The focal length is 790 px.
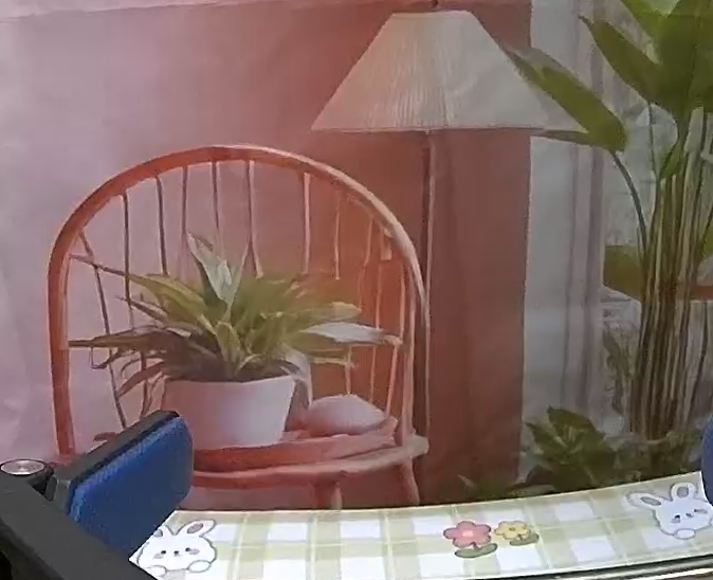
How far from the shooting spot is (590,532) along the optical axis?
65.1 centimetres

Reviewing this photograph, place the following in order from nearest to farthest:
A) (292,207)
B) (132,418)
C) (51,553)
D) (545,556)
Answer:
1. (51,553)
2. (545,556)
3. (292,207)
4. (132,418)

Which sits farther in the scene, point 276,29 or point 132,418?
point 132,418

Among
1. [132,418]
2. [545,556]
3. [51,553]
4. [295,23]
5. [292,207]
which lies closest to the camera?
[51,553]

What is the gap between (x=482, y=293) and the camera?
2.751 feet

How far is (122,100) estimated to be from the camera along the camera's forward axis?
2.398ft

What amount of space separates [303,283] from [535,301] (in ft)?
0.827

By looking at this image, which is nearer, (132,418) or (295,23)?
(295,23)

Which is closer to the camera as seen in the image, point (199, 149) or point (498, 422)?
point (199, 149)

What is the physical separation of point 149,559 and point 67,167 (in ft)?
1.246

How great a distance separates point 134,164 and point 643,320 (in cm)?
57.9

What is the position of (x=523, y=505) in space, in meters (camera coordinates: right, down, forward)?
(0.151, 0.201, 0.706)

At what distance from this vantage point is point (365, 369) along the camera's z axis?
0.854m

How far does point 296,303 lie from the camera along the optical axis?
818mm

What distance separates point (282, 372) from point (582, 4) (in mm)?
495

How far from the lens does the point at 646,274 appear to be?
0.847 meters

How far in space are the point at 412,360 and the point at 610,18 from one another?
42.1 cm

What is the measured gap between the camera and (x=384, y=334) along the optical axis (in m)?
0.841

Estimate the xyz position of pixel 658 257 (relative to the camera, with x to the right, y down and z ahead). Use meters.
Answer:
(0.337, -0.034, 0.842)

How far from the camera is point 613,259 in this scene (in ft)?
2.752

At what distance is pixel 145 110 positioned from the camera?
73.7 centimetres

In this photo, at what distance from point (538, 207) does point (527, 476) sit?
1.084ft

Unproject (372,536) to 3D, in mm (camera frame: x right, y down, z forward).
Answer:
(11, 217, 676)
